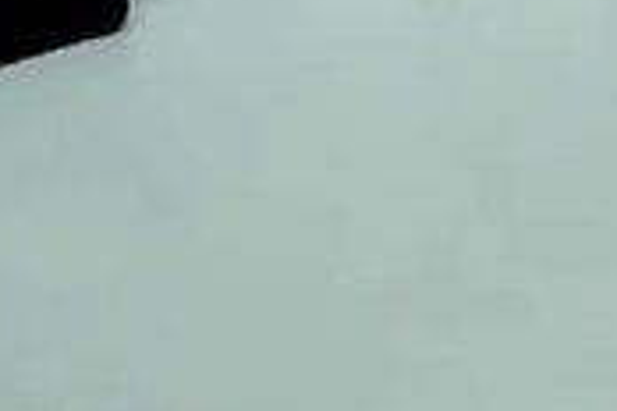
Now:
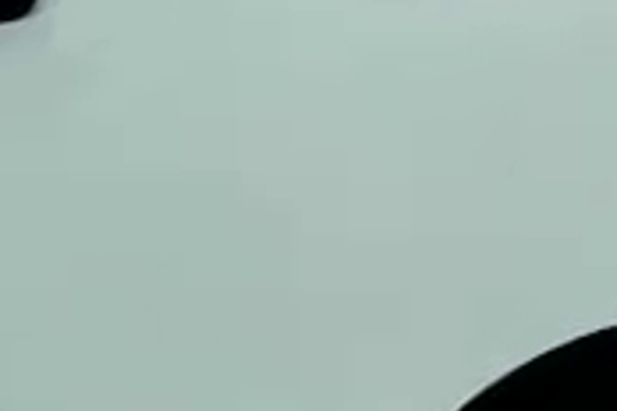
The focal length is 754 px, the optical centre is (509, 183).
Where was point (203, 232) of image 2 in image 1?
[379, 193]
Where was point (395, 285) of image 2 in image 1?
[564, 219]
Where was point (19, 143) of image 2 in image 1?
[159, 138]
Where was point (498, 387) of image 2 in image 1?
out of view
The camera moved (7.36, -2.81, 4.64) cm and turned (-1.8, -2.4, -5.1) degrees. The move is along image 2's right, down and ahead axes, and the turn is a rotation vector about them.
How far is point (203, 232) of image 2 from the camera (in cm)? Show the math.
In image 1: (379, 193)
Lens distortion: too large to triangulate
Depth ≈ 26.6 cm
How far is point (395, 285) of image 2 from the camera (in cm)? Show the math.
In image 1: (564, 219)
Lens distortion: small
Corrected for the turn = (564, 219) rotated by (1.8, 2.4, 5.1) degrees = (593, 202)
Shift in x = 593 - 395 = 198 px
Pixels from centre = 593 - 509 = 84 px
Depth = (focal length · move right - pixels from centre · move ahead) / shift = (754 · 7.36 - 84 · 4.64) / 198 = (5549.44 - 389.76) / 198 = 5159.68 / 198 = 26.1 cm
